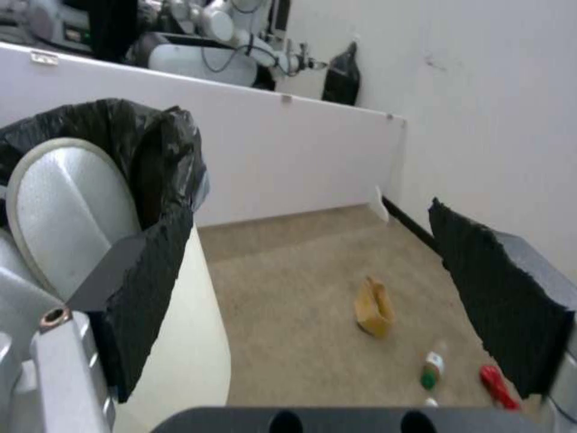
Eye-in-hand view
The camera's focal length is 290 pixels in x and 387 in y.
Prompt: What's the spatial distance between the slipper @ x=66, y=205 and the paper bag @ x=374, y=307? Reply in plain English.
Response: Close to 0.875m.

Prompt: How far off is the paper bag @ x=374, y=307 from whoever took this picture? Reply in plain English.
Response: Depth: 0.965m.

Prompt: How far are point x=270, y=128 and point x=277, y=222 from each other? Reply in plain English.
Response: Approximately 0.332m.

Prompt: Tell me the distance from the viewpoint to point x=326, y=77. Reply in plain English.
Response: Depth: 2.020m.

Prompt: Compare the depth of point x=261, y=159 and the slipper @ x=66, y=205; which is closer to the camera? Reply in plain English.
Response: Going with the slipper @ x=66, y=205.

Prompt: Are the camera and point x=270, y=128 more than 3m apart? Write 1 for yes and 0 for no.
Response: 0

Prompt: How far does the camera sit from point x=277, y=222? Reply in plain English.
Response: Roughly 1.303m.

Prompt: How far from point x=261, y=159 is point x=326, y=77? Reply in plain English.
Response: 1.105m or so.

